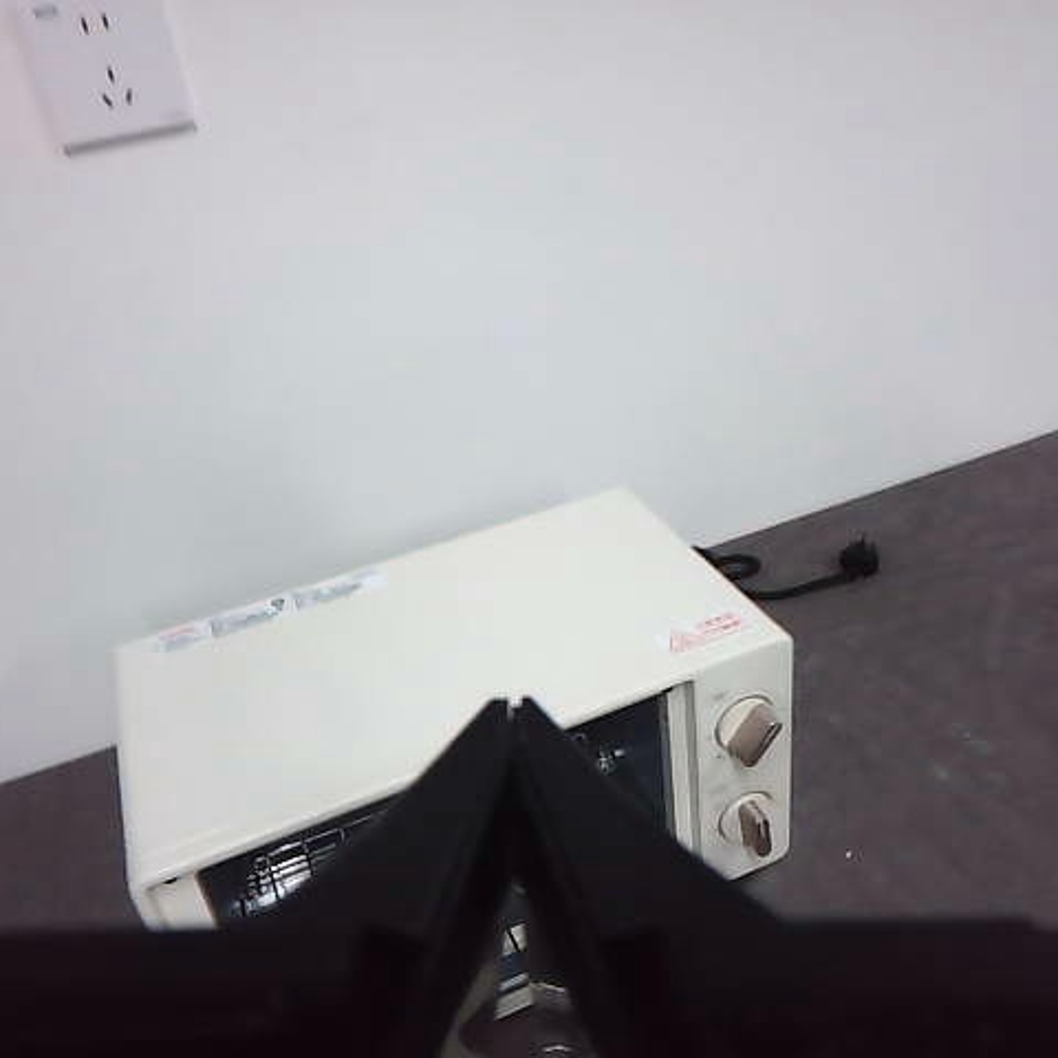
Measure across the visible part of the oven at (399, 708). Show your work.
Real size ~ 37.2 cm
Opposite edges: (119, 733), (793, 675)
Size in pixels = sqrt((793 - 119)**2 + (733 - 675)**2) = 676 px
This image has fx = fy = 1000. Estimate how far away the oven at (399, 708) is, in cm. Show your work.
Depth = focal length * real size / size in pixels = 1000 * 37.2 / 676 = 55.0 cm
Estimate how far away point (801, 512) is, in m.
1.029
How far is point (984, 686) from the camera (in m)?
0.784
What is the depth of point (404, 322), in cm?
78.6
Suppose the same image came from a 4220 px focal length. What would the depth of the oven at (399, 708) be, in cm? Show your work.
Depth = focal length * real size / size in pixels = 4220 * 37.2 / 676 = 232.2 cm
